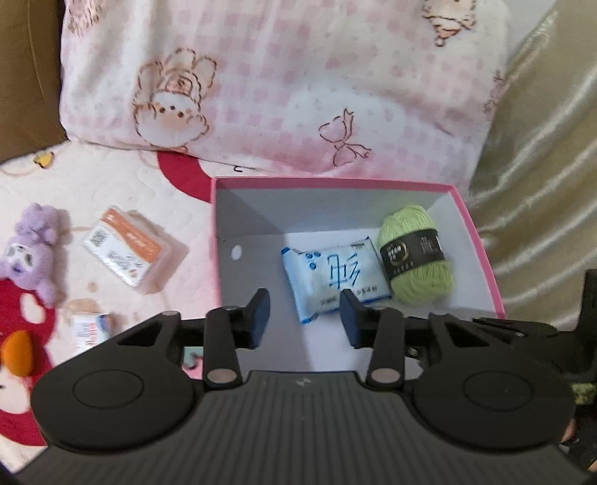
Prompt: What's the depth to the surface at 252,64?
Response: 26.3 cm

Prompt: What's the depth to the surface at 113,101?
Response: 25.0 cm

Prompt: What's the depth to the surface at 182,131?
Response: 30.2 cm

Prompt: What's the depth to the surface at 397,317?
Response: 9.2 cm

Prompt: What's the depth to the surface at 289,37?
Response: 24.5 cm

Prompt: What's the depth to the surface at 151,175?
Response: 30.9 cm

Prompt: What is the distance between the camera and the surface at 235,11?
Response: 21.6 cm

Prompt: How much distance lies between the surface at 252,64 and the surface at 235,11, point to point?
Response: 6.7 cm

